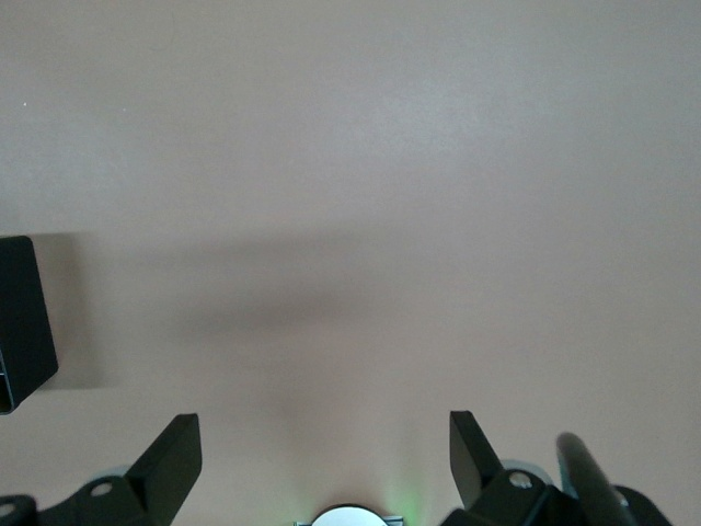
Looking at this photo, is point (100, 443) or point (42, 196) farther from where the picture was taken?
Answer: point (100, 443)
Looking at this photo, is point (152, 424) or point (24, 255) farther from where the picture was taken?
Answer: point (152, 424)
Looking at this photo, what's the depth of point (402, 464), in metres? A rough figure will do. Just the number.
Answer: 0.70
